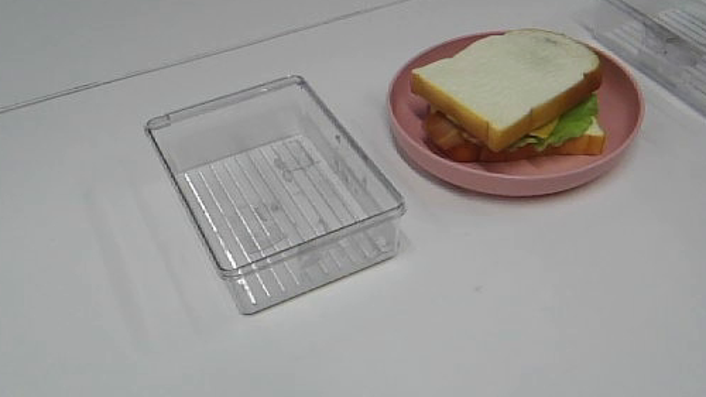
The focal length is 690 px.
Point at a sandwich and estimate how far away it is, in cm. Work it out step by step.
Pixel: (513, 96)
Endpoints: (428, 101), (598, 88)
Size in pixels = sqrt((598 - 428)^2 + (101 - 88)^2) = 170 px
True size: about 13.4 cm
Distance from the camera = focal length * true size / size in pixels = 690 * 13.4 / 170 = 54.4 cm
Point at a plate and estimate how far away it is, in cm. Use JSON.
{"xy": [557, 173], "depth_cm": 51.5}
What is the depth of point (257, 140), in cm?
59.3
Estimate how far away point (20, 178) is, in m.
0.581
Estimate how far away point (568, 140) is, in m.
0.550
